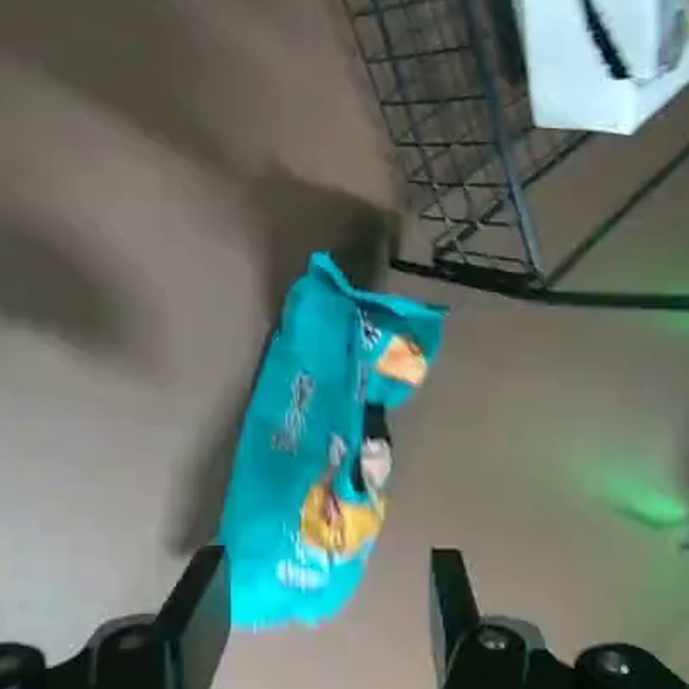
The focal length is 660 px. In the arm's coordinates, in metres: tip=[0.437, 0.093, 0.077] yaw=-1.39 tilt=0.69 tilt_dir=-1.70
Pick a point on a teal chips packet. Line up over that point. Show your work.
Teal chips packet: pixel (323, 443)
Spot straight below the gripper: (203, 461)
Offset right in the picture ≈ 0.024 m
Offset up in the picture ≈ 0.012 m
Picture right, in the arm's axes = (cos(yaw), sin(yaw)) = (cos(-1.39), sin(-1.39)) = (0.180, -0.984)
Picture up, in the arm's axes = (-sin(yaw), cos(yaw)) = (0.984, 0.180)
Move = offset right · picture right + offset up · picture up = 0.024 · (0.180, -0.984) + 0.012 · (0.984, 0.180) = (0.016, -0.021) m
Target = tip + move = (0.437, 0.093) + (0.016, -0.021) = (0.453, 0.072) m
Length of the move = √(0.016² + (-0.021)²) = 0.026 m
Lined up to begin with (within 0.02 m)? 0.026 ≥ 0.02, so no
